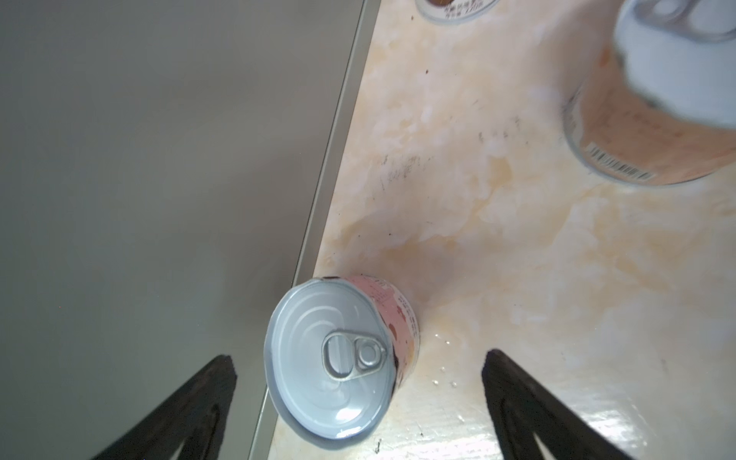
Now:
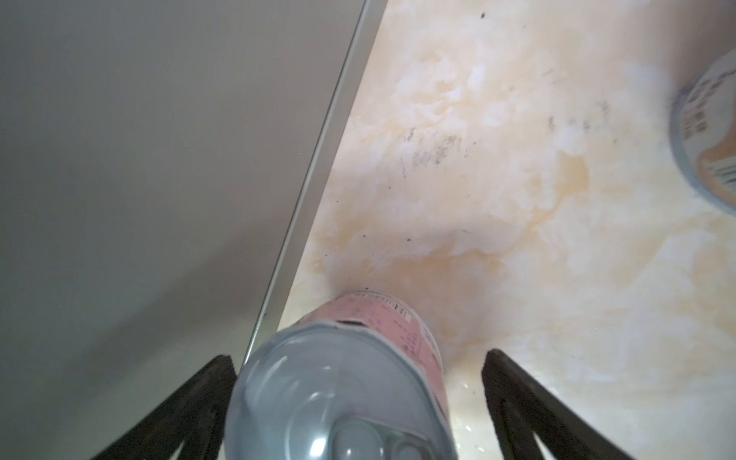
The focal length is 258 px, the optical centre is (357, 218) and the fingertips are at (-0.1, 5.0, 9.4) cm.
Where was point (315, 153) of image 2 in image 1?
[320, 182]
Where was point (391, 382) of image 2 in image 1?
[360, 306]
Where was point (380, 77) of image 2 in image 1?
[362, 124]
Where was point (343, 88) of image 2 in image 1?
[336, 134]
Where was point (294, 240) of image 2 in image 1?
[310, 245]
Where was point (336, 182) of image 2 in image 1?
[337, 200]
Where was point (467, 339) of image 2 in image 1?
[437, 302]
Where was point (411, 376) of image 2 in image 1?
[365, 302]
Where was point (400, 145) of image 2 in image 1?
[378, 168]
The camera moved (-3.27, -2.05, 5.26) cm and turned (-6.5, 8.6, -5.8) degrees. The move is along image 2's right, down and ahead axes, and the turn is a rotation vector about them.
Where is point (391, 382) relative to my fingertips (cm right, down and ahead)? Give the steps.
Match in image 1: (360, 306)
Lens distortion: small
With the camera's turn undone = (360, 306) rotated by (6.5, -8.6, 5.8) degrees = (314, 273)
Shift in y = 273 − 382 = -109 px
Pixels from centre = 273 − 218 = 55 px
Depth = (focal length × move down − pixels from centre × move ahead) ÷ shift = (258 × (-2.05) − 55 × 5.26) ÷ (-109) = (-528.9 − 289.3) ÷ (-109) = -818.2 ÷ (-109) = 7.5 cm
Right of the camera ≈ 1.0 cm
Down from the camera ≈ 4.5 cm
From the fingertips = (right, down, depth) − fingertips = (1.0, 4.5, 7.5) − (-0.1, 5.0, 9.4) = (1.1, -0.5, -1.9) cm
Between the fingers? maybe
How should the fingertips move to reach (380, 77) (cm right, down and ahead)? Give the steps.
Match in image 1: (362, 124)
Lens distortion: small
With the camera's turn undone = (362, 124) rotated by (6.5, -8.6, 5.8) degrees = (334, 88)
Shift in x = 334 − 380 = -46 px
Pixels from centre = 334 − 357 = -23 px
Depth = (focal length × move right − pixels from centre × move ahead) ÷ shift = (258 × (-3.27) − (-23) × 5.26) ÷ (-46) = (-843.66 − (-120.98)) ÷ (-46) = -722.68 ÷ (-46) = 15.7 cm
Right of the camera ≈ 1.4 cm
Down from the camera ≈ -8.0 cm
From the fingertips = (right, down, depth) − fingertips = (1.4, -8.0, 15.7) − (-0.1, 5.0, 9.4) = (1.5, -13.0, 6.3) cm
Between the fingers? no
